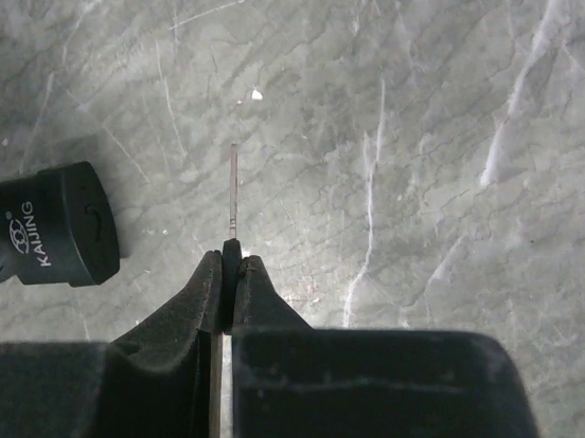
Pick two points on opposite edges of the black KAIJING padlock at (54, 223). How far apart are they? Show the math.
Real size: about 5.4 cm
Edges: (39, 171), (72, 285)
Size in pixels = sqrt((72 - 39)^2 + (285 - 171)^2) = 119 px
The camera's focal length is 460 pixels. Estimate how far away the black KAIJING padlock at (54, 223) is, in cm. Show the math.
Depth = focal length * real size / size in pixels = 460 * 5.4 / 119 = 20.9 cm
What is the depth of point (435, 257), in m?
0.19
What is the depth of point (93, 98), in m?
0.21
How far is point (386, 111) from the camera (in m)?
0.18
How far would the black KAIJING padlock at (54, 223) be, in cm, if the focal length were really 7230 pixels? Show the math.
Depth = focal length * real size / size in pixels = 7230 * 5.4 / 119 = 328.1 cm
